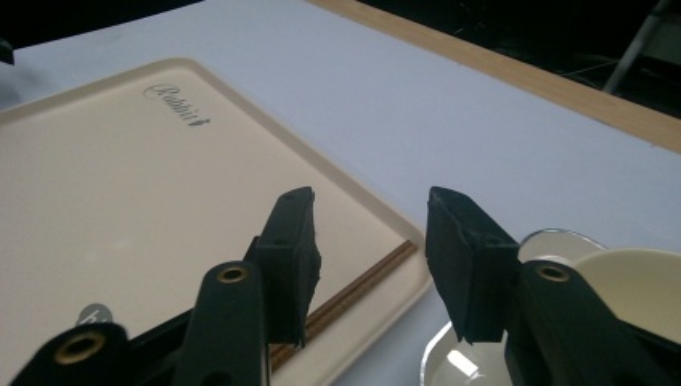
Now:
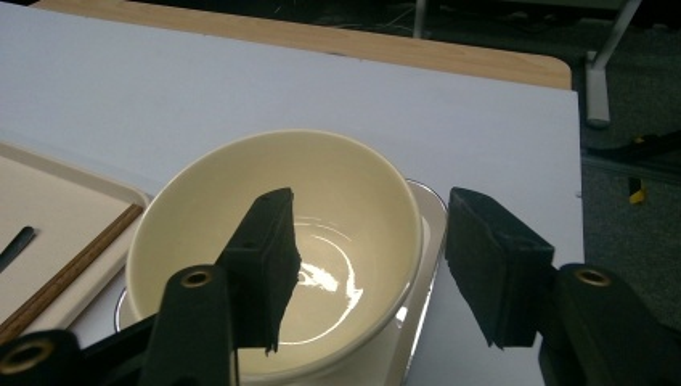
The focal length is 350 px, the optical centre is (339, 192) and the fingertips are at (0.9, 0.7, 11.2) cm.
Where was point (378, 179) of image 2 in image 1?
out of view
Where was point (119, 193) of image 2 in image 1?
[396, 224]
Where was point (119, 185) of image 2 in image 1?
[401, 217]
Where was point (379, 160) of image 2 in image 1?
out of view
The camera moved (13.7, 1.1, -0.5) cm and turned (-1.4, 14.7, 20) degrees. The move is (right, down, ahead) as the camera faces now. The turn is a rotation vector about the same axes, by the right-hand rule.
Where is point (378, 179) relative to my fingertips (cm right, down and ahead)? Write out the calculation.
Match in image 1: out of view, so can't triangulate
Estimated depth ≈ 16.9 cm
Right of the camera = (x - centre x) · depth / focal length = (378 - 339) · 16.9 / 350 = 1.9 cm
Down from the camera = (y - centre y) · depth / focal length = (179 - 192) · 16.9 / 350 = -0.6 cm
From the fingertips = (right, down, depth) - fingertips = (1.9, -0.6, 16.9) - (0.9, 0.7, 11.2) = (1.0, -1.3, 5.7) cm
Is that point where the fingertips would close? no
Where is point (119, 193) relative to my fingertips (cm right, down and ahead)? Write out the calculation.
Match in image 1: (396, 224)
Lens distortion: small
Corrected for the turn = (396, 224) rotated by (1.4, -14.7, -20) degrees = (313, 210)
Disparity in x = 313 - 119 = 194 px
Pixels from centre = 313 - 339 = -26 px
Depth = (focal length · move right - pixels from centre · move ahead) / disparity = (350 · 13.7 - (-26) · (-0.5)) / 194 = (4795 - 13) / 194 = 4782 / 194 = 24.6 cm
Right of the camera ≈ -15.6 cm
Down from the camera ≈ 0.1 cm
From the fingertips = (right, down, depth) - fingertips = (-15.6, 0.1, 24.6) - (0.9, 0.7, 11.2) = (-16.5, -0.6, 13.4) cm
Is that point where the fingertips would close? no
